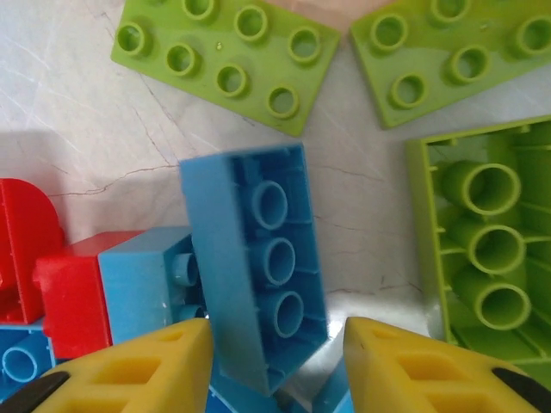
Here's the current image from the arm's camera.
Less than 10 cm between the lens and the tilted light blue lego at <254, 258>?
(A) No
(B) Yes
(B)
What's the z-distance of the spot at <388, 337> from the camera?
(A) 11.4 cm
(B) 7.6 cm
(B)
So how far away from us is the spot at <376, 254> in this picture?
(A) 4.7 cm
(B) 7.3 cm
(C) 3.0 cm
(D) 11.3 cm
(D)
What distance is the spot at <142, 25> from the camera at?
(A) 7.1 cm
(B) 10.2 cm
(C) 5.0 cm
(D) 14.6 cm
(B)
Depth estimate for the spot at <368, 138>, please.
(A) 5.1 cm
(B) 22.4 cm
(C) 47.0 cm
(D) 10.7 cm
(D)
